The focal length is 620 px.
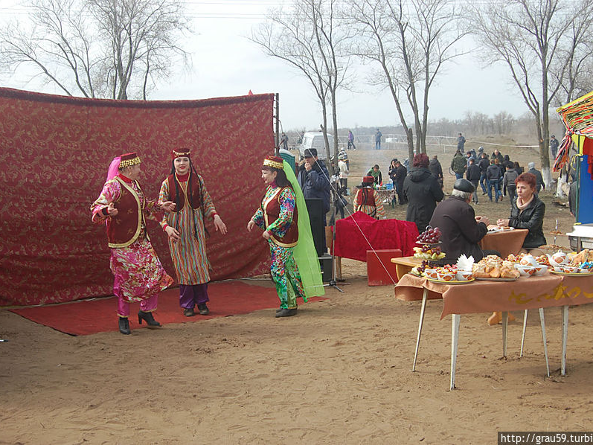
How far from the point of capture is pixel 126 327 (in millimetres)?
5821

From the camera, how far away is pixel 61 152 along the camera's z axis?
687 centimetres

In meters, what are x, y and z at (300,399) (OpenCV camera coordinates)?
(0.02, 1.16, 4.05)

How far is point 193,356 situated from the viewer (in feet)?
16.7

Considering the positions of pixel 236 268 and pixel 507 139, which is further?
pixel 507 139

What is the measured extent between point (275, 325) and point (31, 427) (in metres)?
2.85

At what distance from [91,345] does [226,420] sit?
2.20 metres

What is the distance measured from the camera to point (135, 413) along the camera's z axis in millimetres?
3850

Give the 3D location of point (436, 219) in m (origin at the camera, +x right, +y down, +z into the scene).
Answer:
(1.25, -0.03, 5.59)

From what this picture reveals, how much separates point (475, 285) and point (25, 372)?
3351mm

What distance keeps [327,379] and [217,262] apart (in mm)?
3826

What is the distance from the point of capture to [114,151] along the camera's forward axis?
23.7 feet

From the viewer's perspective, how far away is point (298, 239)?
6477mm

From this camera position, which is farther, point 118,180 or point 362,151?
point 362,151

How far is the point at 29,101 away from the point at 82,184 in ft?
3.43

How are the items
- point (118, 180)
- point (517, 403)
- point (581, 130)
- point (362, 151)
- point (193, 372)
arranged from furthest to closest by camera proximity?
1. point (362, 151)
2. point (581, 130)
3. point (118, 180)
4. point (193, 372)
5. point (517, 403)

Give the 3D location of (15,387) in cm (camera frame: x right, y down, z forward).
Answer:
(-198, 116, 435)

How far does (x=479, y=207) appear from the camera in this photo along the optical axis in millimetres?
17516

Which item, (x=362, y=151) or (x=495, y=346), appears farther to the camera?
(x=362, y=151)

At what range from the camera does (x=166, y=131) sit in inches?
299

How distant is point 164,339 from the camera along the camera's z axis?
5.63 metres

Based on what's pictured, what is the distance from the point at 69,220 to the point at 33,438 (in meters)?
3.86

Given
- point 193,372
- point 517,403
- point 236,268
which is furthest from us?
point 236,268
